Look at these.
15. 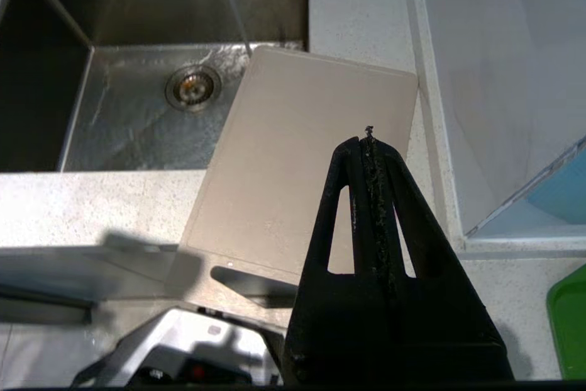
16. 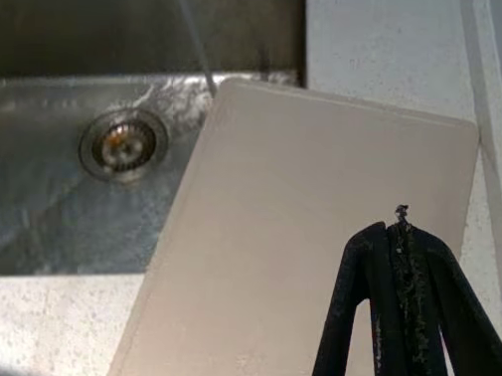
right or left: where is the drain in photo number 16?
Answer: left
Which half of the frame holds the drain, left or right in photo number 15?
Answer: left
